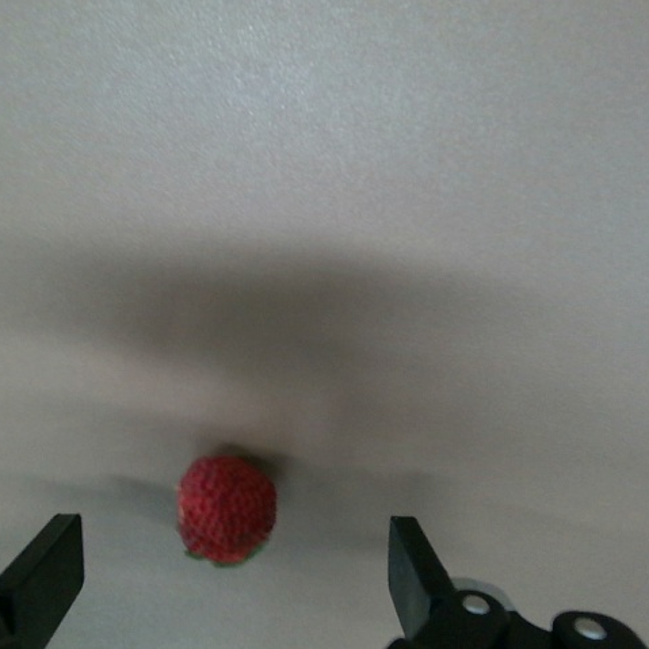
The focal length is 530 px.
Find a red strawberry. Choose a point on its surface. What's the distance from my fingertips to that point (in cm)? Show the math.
Where the fingertips would meet: at (236, 528), depth ≈ 16.4 cm
Red strawberry: at (228, 499), depth ≈ 15.5 cm
Forward = object depth - fingertip depth = 15.5 - 16.4 = -0.9 cm
Right of the fingertips ≈ -0.2 cm
Down from the fingertips ≈ -1.2 cm
Straight-line distance = √(forward² + right² + down²) = √((-0.9)² + (-0.2)² + (-1.2)²) = 1.5 cm
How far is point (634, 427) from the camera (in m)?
0.169
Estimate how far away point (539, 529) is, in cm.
18.0
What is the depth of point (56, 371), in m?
0.165
